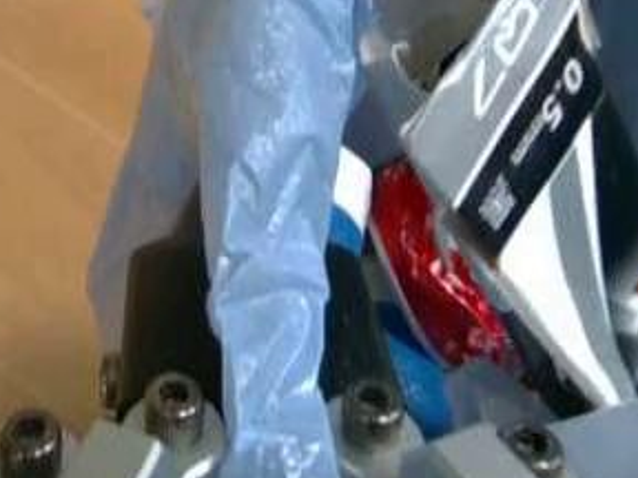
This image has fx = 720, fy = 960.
Pixel x=38, y=372 sits 395 mm from the camera.
Measured from the camera, pixel x=32, y=36 is 476 mm away.
The z-distance from the camera to pixel x=63, y=224 is 434 mm.
In camera coordinates, pixel x=60, y=74 has a depth of 474 mm.
From where the picture was taken, pixel x=23, y=140 is about 444 mm away.
From the viewpoint of this photo, pixel x=87, y=220 is 440 mm away.
